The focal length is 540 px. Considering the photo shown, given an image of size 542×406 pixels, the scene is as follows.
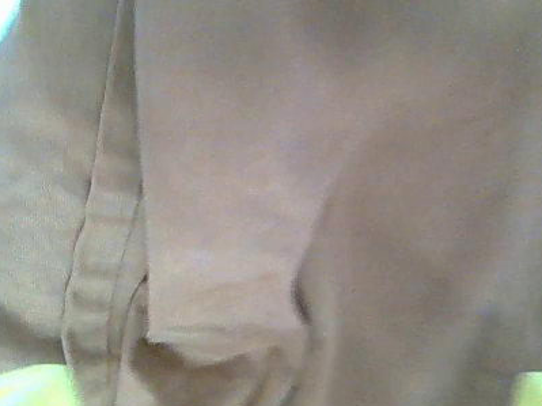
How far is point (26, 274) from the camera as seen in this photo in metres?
0.213

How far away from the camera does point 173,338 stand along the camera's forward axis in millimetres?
211

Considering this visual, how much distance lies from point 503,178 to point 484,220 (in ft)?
0.068

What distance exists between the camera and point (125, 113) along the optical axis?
0.694 feet

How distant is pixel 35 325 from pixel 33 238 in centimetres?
3.5

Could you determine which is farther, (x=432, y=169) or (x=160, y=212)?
(x=432, y=169)

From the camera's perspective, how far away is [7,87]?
0.209 meters

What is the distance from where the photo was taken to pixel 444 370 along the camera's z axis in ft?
0.762

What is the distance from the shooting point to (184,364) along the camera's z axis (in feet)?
0.718

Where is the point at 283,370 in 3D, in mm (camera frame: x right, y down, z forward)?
(5, 70, 225)

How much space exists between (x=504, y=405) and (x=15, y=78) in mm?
247

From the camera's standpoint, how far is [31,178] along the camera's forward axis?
21.0 centimetres

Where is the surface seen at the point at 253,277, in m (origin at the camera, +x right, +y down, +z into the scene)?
(-0.007, 0.030, 0.214)

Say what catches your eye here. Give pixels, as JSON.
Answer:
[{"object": "pants", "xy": [342, 141]}]

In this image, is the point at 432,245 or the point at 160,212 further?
the point at 432,245

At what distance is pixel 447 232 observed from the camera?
232 mm

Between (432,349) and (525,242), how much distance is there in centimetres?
6.3
